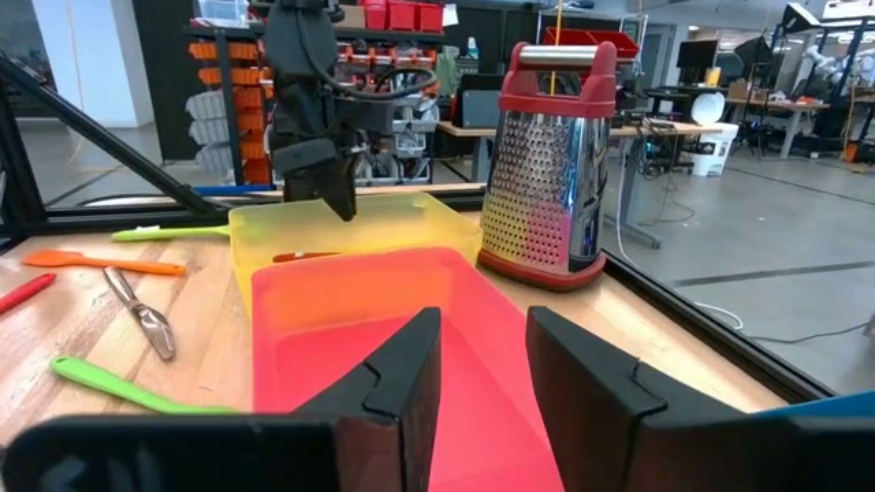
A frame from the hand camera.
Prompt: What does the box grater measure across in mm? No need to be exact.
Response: Somewhere near 126 mm.

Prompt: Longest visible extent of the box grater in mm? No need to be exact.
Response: Maybe 258 mm.

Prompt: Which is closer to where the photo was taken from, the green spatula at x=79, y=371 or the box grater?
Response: It's the green spatula.

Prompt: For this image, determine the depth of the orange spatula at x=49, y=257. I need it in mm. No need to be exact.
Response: I'd say 544 mm.

